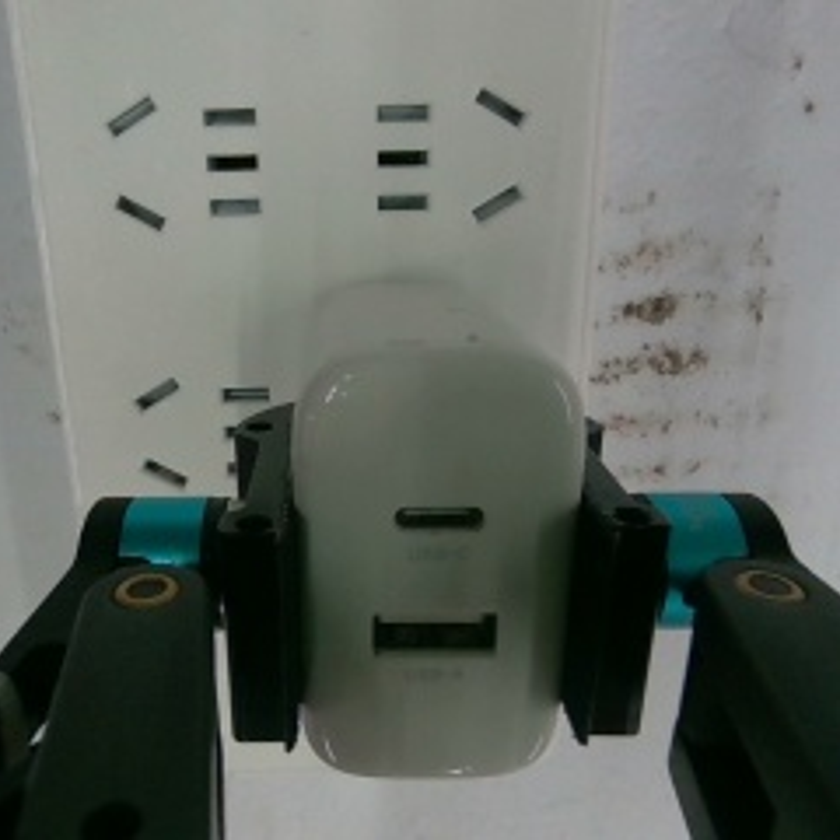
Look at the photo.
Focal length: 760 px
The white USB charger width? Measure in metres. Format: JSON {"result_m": 0.030}
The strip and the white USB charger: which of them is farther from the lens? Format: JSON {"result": "strip"}
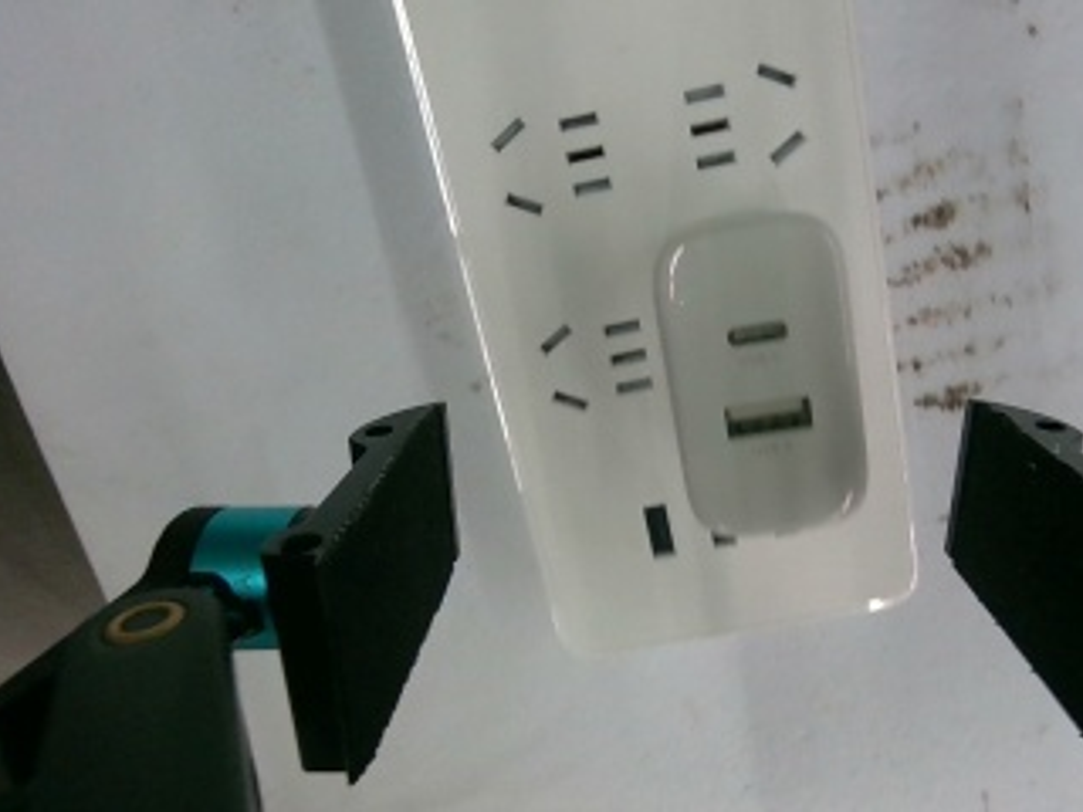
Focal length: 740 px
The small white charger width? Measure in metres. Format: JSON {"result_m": 0.039}
